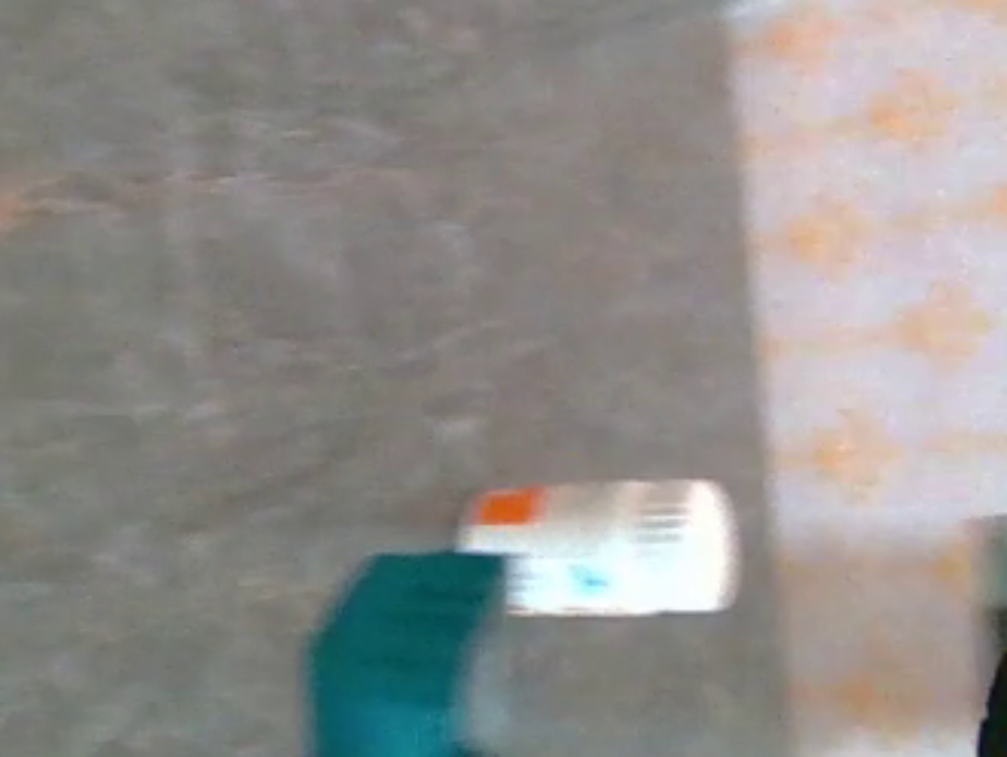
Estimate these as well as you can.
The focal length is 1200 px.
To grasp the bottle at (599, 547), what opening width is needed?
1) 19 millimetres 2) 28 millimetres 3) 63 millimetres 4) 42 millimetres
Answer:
4
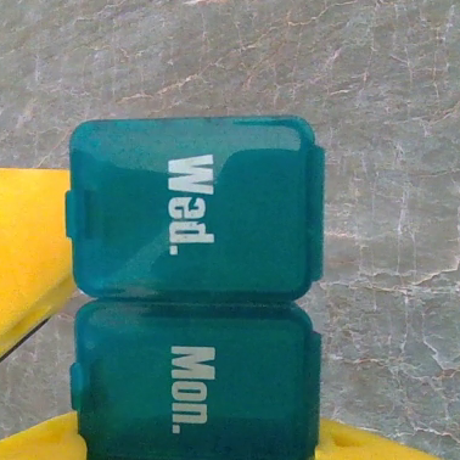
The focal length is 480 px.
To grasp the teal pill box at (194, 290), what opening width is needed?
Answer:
28 millimetres
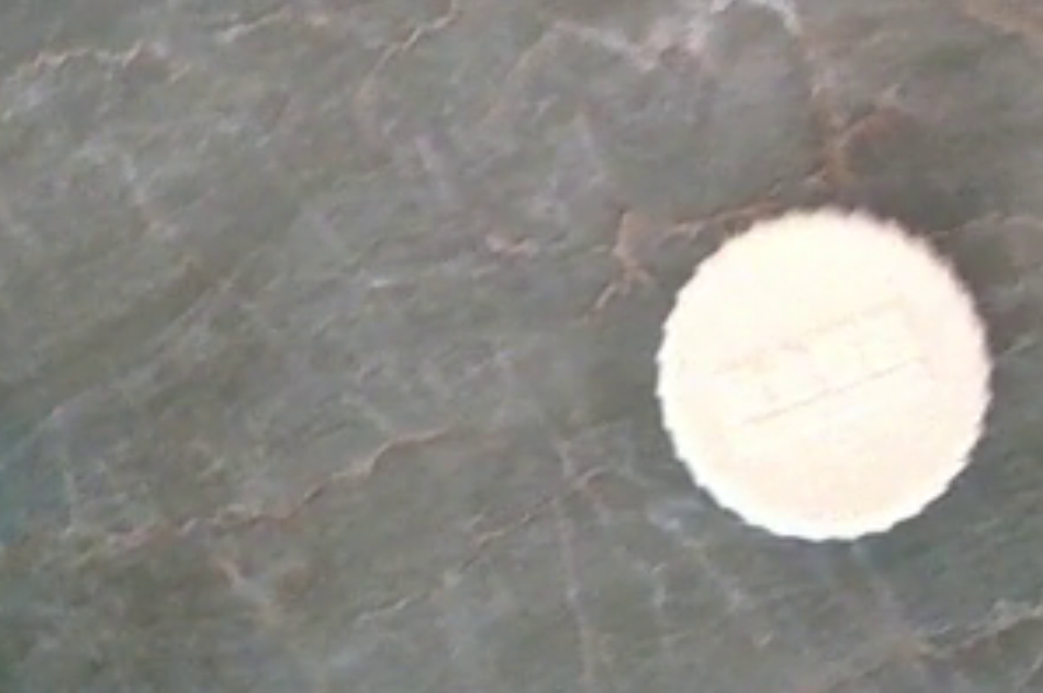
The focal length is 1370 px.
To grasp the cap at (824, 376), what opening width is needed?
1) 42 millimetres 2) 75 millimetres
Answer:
1
